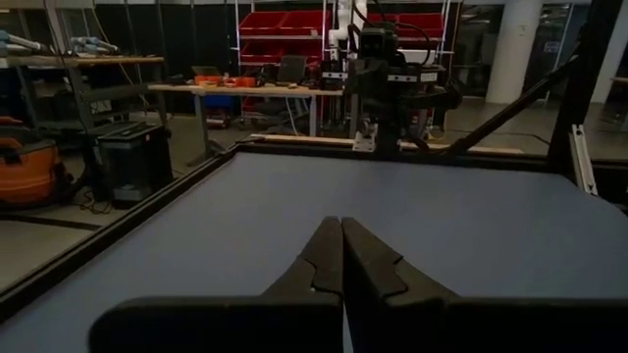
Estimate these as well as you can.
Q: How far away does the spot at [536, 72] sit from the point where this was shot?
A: Around 4.95 m.
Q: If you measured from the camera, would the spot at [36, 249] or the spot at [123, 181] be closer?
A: The spot at [36, 249].
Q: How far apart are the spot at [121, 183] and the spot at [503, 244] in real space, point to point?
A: Around 2.59 m.
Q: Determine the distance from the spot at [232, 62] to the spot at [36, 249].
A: Around 3.24 m.
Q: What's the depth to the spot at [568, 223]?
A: Around 0.48 m.
